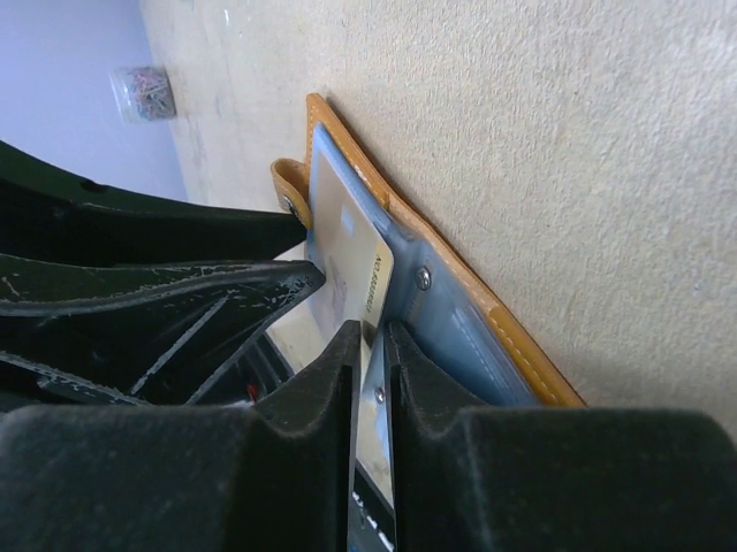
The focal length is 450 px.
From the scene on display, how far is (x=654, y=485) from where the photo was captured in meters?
0.031

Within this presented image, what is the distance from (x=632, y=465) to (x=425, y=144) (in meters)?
0.096

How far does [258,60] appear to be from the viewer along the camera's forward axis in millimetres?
210

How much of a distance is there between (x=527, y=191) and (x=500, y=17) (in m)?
0.033

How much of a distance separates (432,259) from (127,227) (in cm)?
11.7

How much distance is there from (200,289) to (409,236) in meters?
0.076

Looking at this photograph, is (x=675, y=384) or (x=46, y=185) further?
(x=46, y=185)

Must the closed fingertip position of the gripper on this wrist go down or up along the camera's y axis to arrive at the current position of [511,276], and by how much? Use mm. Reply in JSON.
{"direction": "up", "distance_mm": 17}

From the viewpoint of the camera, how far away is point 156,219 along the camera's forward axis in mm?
167

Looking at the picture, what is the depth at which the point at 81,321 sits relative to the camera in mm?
143

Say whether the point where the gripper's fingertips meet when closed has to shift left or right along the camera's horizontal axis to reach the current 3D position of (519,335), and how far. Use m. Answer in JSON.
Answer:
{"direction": "right", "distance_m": 0.033}

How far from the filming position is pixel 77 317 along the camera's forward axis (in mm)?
141

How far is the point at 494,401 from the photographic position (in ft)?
0.343

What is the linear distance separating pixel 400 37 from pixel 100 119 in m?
0.608

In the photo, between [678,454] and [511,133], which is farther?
[511,133]

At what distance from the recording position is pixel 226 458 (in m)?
0.032

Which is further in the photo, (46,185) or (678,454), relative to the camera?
(46,185)

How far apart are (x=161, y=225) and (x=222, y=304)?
40mm

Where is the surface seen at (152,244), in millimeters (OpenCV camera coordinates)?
(-86, -15, 174)

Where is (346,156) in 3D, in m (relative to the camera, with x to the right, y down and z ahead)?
(-0.010, -0.040, 0.143)

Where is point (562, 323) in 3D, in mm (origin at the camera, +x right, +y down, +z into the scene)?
(37, 8, 90)

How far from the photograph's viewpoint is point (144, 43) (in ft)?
1.877

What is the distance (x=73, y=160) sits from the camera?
578mm

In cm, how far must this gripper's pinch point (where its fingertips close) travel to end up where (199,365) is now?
7.4

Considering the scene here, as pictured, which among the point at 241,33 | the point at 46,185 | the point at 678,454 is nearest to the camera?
the point at 678,454

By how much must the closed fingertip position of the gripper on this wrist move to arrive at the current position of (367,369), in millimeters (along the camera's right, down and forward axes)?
(-2, 16, 17)

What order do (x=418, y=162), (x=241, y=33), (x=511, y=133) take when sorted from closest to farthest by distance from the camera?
(x=511, y=133)
(x=418, y=162)
(x=241, y=33)
